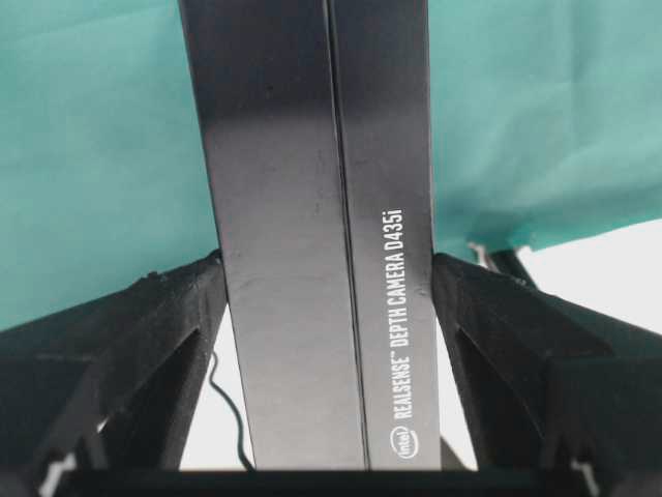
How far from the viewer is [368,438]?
17.7 centimetres

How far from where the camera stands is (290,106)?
145 mm

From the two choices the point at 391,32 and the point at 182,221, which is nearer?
the point at 391,32

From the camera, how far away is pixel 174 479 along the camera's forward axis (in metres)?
0.080

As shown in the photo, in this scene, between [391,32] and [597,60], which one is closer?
[391,32]

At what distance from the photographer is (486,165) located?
1.620 ft

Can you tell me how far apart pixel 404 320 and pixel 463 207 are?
35.8cm

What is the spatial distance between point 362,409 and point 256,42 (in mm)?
96

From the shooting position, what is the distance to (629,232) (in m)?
0.530

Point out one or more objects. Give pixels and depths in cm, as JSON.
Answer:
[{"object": "black box", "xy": [309, 228], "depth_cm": 15.6}]

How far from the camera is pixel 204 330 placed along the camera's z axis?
14.7 cm

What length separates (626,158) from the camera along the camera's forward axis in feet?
1.636

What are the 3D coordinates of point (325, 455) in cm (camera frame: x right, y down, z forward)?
(0.1, 5.7, 17.8)

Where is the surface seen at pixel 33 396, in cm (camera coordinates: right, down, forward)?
(-4.0, 2.1, 9.1)

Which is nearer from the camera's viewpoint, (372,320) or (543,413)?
(543,413)

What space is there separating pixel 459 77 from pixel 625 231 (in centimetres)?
19.5

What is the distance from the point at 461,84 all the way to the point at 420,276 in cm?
33.4

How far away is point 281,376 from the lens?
170 mm
